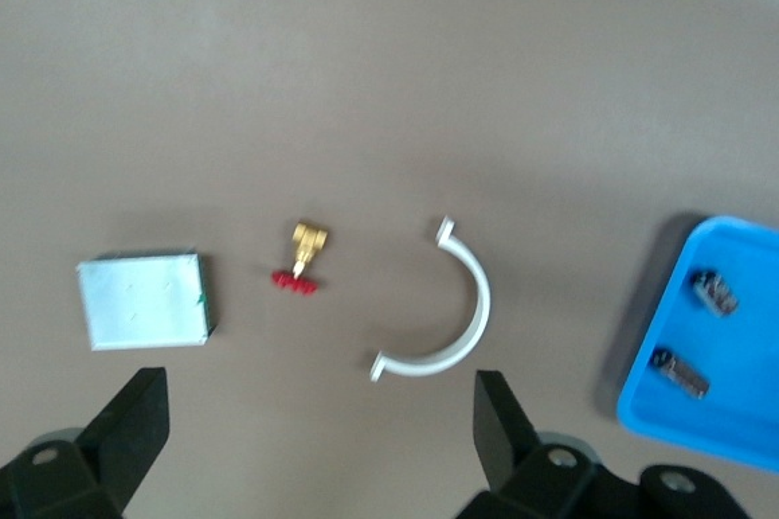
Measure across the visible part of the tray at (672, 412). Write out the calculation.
True size ≈ 26.5 cm
Edge pixels: (694, 449), (757, 225)
Size in the image = √((757 − 694)² + (449 − 225)²) = 233 px
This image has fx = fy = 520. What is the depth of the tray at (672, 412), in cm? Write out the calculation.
Depth = focal length × true size / size in the image = 520 × 26.5 / 233 = 59.1 cm
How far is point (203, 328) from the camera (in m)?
0.566
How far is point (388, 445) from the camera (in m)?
0.631
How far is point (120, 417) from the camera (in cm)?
12.1
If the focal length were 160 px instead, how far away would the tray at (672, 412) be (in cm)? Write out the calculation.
Depth = focal length × true size / size in the image = 160 × 26.5 / 233 = 18.2 cm
